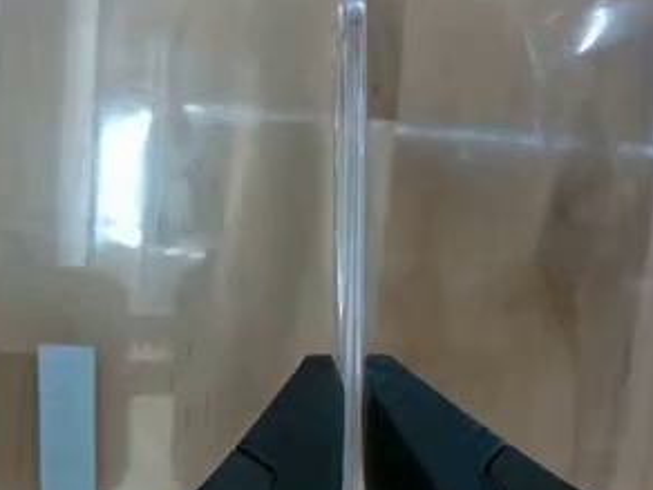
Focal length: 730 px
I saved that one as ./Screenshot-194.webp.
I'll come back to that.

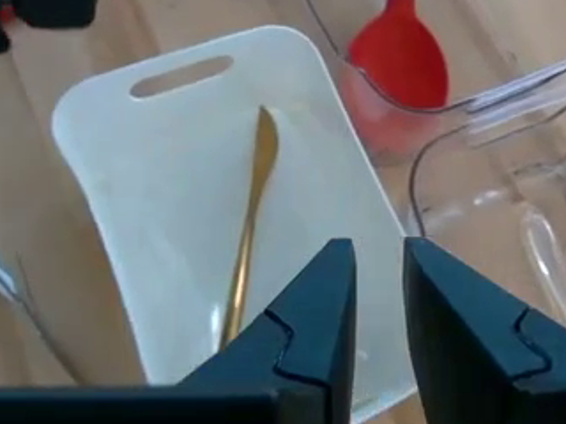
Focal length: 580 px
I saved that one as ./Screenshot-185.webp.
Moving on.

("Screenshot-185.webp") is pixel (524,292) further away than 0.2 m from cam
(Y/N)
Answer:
Y
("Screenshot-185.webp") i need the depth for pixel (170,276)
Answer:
roughly 0.340 m
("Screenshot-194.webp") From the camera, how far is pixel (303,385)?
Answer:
roughly 0.094 m
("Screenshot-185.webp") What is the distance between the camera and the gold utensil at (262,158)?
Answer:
roughly 0.358 m
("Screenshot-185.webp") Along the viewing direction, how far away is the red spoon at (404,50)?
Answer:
roughly 0.371 m
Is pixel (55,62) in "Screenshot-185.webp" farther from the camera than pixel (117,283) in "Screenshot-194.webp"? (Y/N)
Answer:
Y
